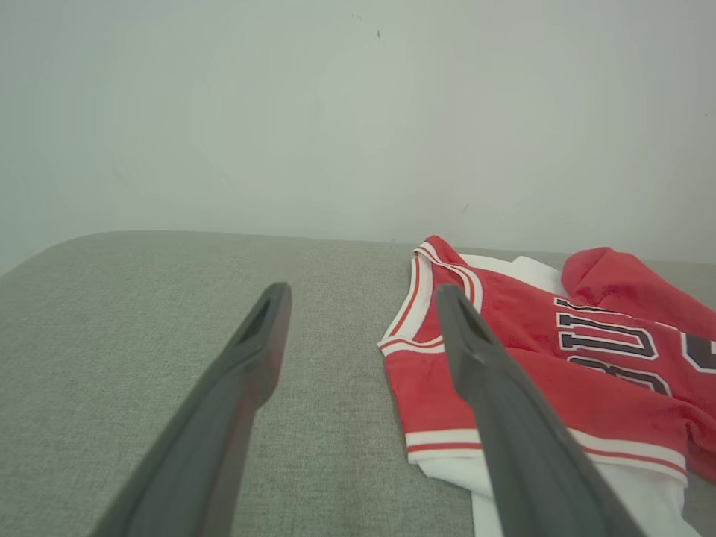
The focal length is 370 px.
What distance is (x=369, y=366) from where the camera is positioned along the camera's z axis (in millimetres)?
255

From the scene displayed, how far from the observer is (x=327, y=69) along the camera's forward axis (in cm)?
53.5

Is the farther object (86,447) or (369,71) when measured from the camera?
(369,71)

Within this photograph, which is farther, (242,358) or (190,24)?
(190,24)

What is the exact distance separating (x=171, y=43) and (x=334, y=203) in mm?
327

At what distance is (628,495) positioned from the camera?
0.610 ft

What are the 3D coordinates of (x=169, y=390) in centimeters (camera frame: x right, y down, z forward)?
(-12.2, 7.9, 22.4)

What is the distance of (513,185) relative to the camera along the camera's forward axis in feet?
2.08

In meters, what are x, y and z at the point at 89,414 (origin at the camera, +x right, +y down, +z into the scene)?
(-0.164, 0.089, 0.206)

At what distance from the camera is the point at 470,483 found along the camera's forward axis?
0.610 feet

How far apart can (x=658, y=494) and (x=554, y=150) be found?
22.14 inches

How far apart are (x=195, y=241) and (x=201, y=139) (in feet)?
0.74

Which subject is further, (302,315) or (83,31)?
(83,31)

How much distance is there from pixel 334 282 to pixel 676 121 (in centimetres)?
67.2

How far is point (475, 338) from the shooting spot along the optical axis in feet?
0.28

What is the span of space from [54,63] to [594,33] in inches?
31.20

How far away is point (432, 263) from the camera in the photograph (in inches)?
14.55

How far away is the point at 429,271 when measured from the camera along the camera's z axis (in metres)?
0.36

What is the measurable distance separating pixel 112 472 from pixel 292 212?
49.1 centimetres

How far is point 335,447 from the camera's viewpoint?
202 millimetres

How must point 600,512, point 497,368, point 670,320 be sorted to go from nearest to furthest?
point 600,512 < point 497,368 < point 670,320

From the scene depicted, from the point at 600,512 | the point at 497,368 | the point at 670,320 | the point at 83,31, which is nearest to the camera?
the point at 600,512

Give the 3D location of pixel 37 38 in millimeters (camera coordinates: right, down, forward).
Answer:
(-448, -324, 476)
